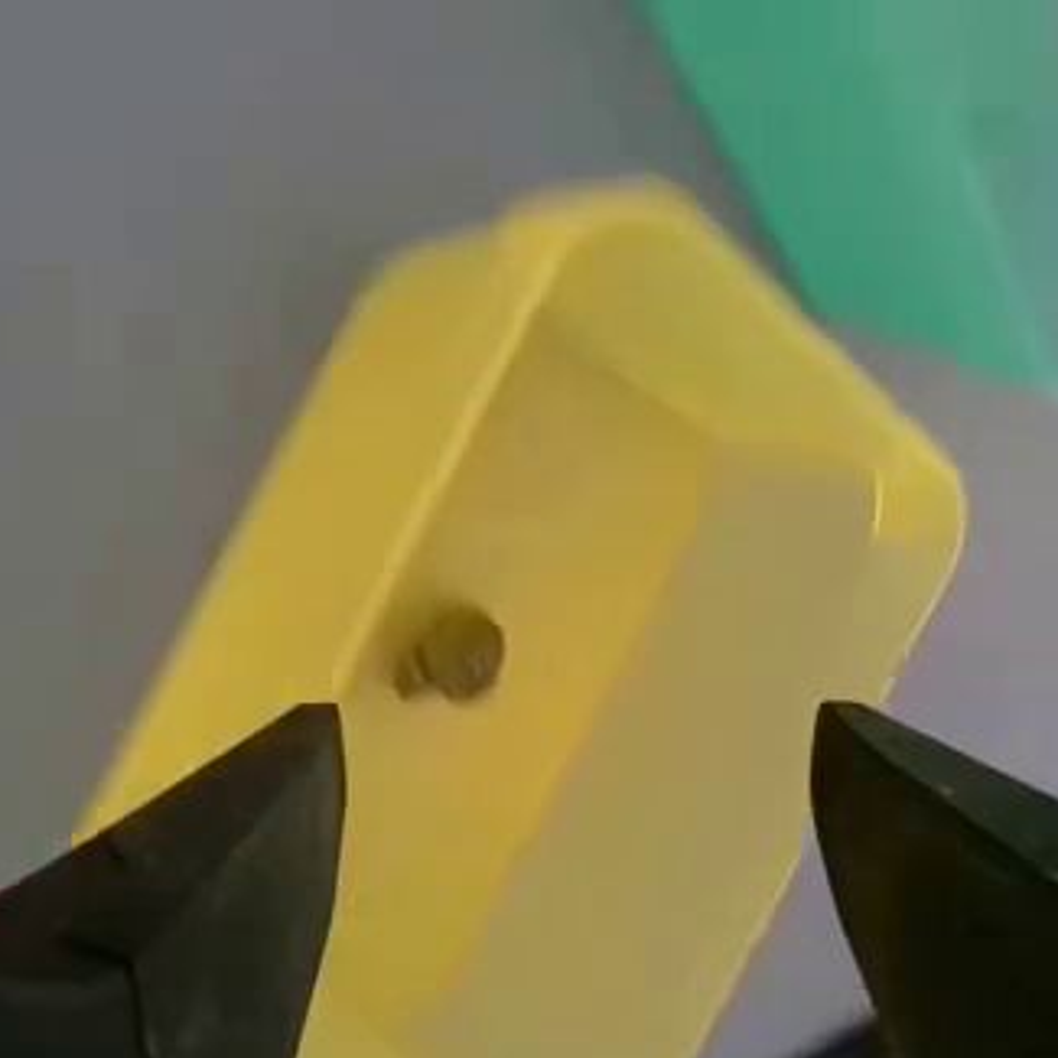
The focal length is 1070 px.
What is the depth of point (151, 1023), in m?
0.06
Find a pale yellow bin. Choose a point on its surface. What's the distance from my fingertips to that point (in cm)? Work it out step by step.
Where the fingertips would meet: pixel (587, 768), depth ≈ 10.9 cm
Pale yellow bin: pixel (600, 457), depth ≈ 24.8 cm
Forward = object depth - fingertip depth = 24.8 - 10.9 = 13.9 cm
Right of the fingertips ≈ 1.7 cm
Down from the fingertips ≈ -4.9 cm
Straight-line distance = √(forward² + right² + down²) = √(13.9² + 1.7² + (-4.9)²) = 14.8 cm
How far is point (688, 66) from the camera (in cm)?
22.7
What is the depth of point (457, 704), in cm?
24.6
